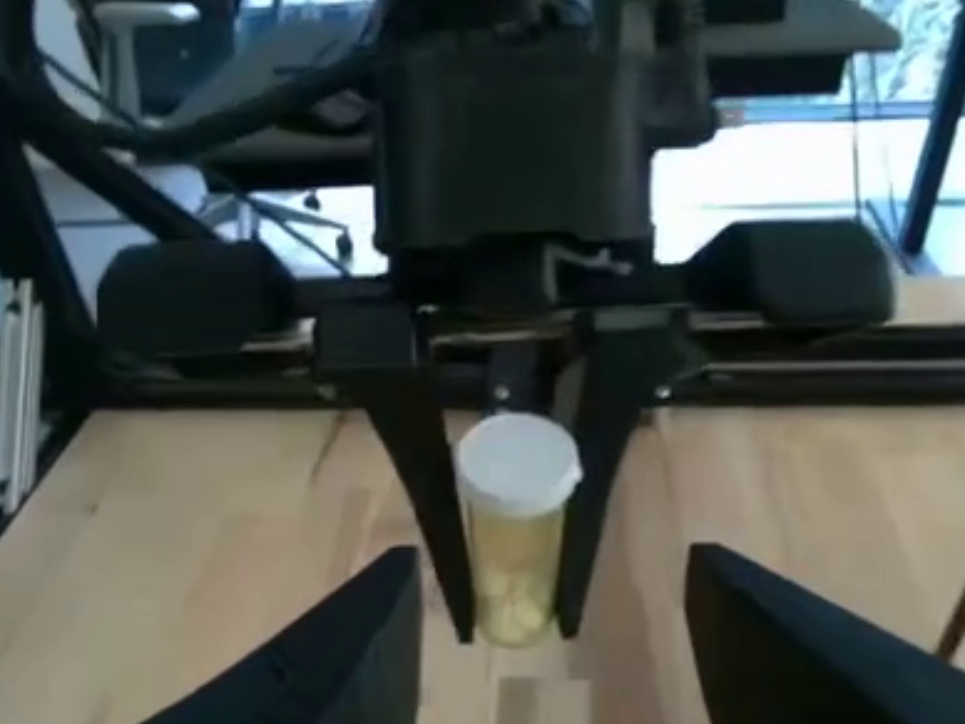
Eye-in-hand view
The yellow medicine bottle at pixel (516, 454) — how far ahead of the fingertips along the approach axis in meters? 0.068 metres.
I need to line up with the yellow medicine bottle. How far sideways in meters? Left: 0.005 metres.
